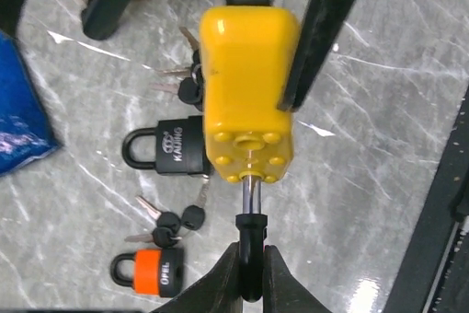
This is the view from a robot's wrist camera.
Operator: Determine the physical width of the boxy orange padlock seen at (158, 268).
A. 7.8 centimetres B. 4.1 centimetres
Robot: B
Operator: Please report the distance between the lens and the yellow padlock seen at (248, 42).
A. 38.4 centimetres B. 14.6 centimetres C. 23.7 centimetres D. 9.0 centimetres
Robot: D
